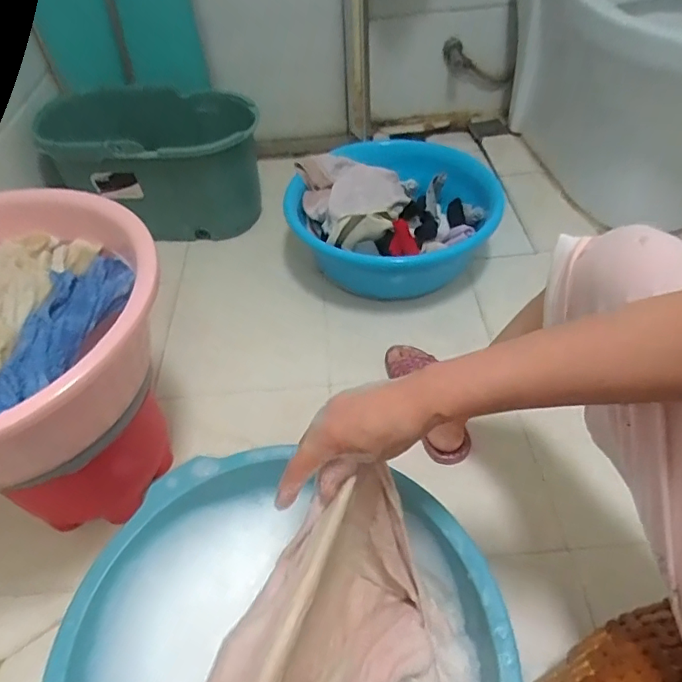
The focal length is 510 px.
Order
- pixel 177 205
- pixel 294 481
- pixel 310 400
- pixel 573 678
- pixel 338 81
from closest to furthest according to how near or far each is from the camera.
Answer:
pixel 294 481, pixel 573 678, pixel 310 400, pixel 177 205, pixel 338 81

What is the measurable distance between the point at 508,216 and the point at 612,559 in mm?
721

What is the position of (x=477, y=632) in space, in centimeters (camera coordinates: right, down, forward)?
(12.5, 26.6, 46.3)

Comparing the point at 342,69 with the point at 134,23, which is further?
the point at 342,69

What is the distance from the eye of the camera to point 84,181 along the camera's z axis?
1012mm

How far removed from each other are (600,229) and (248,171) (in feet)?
2.47

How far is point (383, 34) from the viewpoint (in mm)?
1248

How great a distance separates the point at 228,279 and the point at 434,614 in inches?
30.36

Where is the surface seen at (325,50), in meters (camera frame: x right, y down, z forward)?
(-0.037, -0.688, 1.199)

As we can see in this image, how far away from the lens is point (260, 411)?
86.6 cm

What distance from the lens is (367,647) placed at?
48.1 cm

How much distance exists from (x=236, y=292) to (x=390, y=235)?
0.34 metres

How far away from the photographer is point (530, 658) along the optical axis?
59.4 cm

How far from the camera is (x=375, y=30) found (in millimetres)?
1235

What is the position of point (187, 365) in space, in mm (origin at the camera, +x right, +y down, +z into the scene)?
(-277, 45, 910)

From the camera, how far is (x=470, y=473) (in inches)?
28.38

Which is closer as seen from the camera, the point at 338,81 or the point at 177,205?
the point at 177,205

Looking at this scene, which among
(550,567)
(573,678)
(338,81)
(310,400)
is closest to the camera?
(573,678)

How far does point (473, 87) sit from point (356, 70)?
380 millimetres

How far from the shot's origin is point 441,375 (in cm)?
37.9

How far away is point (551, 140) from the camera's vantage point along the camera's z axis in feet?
4.30

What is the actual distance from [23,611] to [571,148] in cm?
145.2

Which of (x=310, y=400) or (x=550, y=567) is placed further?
(x=310, y=400)
